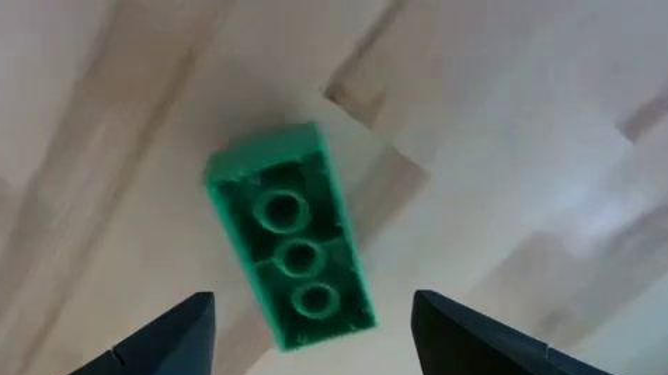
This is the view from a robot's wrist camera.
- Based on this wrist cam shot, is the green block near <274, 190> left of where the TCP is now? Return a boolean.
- True
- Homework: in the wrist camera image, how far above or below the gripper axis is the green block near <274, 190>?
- Up 2.7 centimetres
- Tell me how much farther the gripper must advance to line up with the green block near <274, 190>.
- 1.3 centimetres
